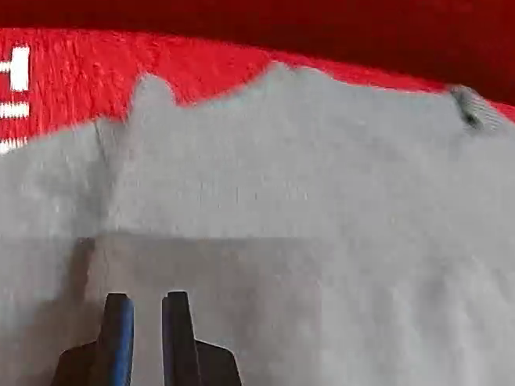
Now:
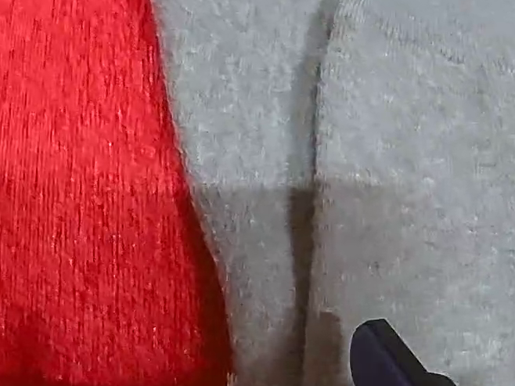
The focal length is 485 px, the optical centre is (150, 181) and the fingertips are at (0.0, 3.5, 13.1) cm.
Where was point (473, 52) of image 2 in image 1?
[246, 262]
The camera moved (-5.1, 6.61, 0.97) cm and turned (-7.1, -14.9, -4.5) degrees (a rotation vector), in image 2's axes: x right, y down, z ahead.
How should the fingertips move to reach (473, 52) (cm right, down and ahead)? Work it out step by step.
Same point in image 1: (246, 262)
Lens distortion: too large to triangulate
Depth by eye ≈ 17.0 cm
Right of the camera ≈ 14.0 cm
Down from the camera ≈ -5.6 cm
From the fingertips = (right, down, depth) - fingertips = (14.0, -5.6, 17.0) - (0.0, 3.5, 13.1) = (14.0, -9.1, 3.9) cm
Between the fingers? no
